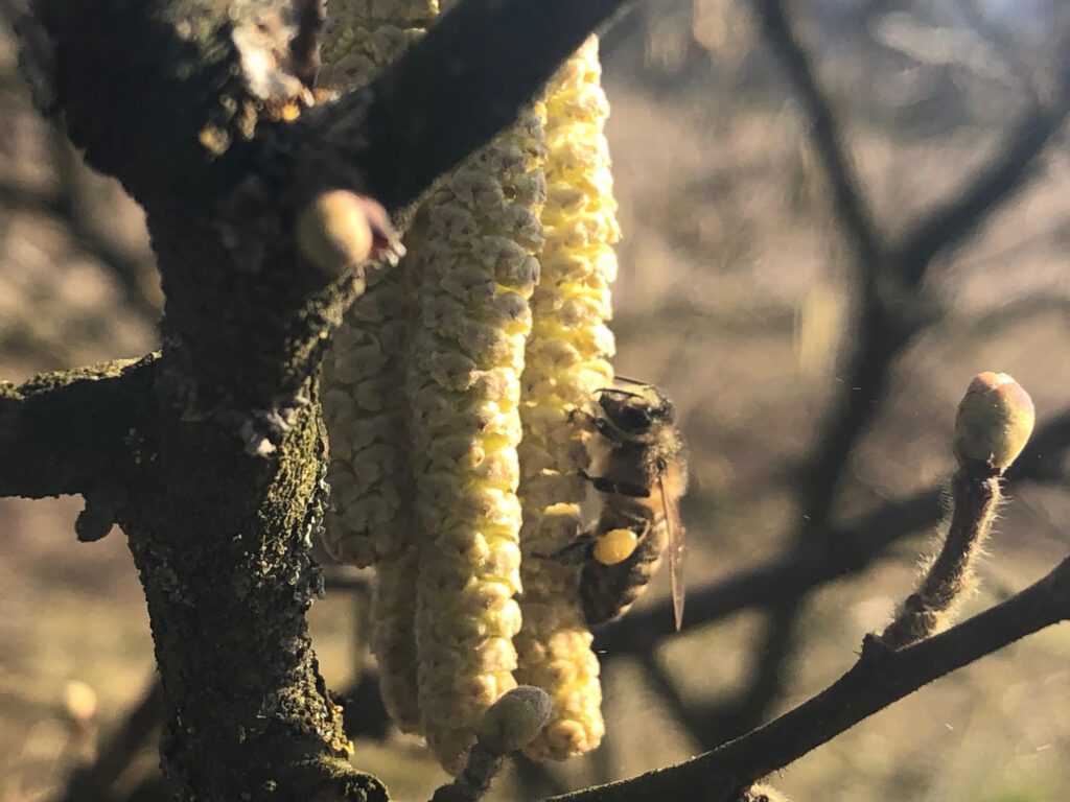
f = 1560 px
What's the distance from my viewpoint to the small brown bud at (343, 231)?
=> 7.5 cm
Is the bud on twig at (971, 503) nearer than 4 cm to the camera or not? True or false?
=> False
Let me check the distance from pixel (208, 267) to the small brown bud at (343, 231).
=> 0.9 cm
